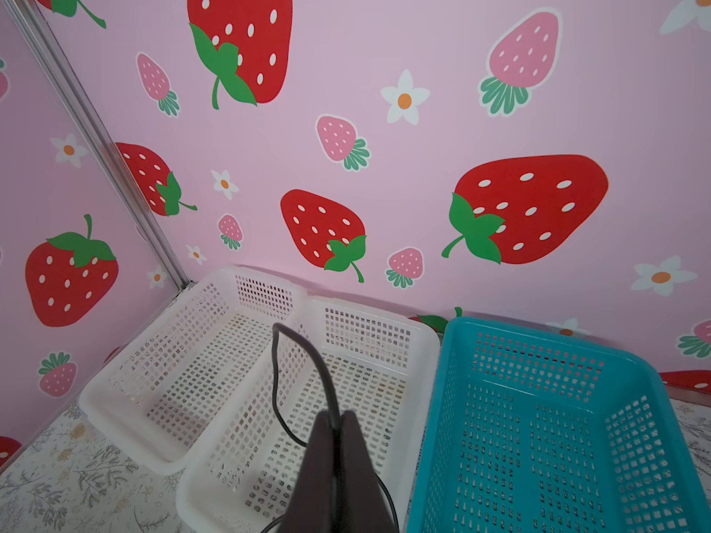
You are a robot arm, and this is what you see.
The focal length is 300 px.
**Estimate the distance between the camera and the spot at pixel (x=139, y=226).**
Close to 71.6 cm.

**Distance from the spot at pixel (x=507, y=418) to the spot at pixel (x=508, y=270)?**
Somewhere around 21.6 cm.

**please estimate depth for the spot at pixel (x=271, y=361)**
That's 48.8 cm.

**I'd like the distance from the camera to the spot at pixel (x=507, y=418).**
48.7 cm from the camera.

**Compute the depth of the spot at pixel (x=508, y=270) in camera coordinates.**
Around 50.1 cm.

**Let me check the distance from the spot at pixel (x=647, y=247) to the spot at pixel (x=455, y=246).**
About 23.5 cm.

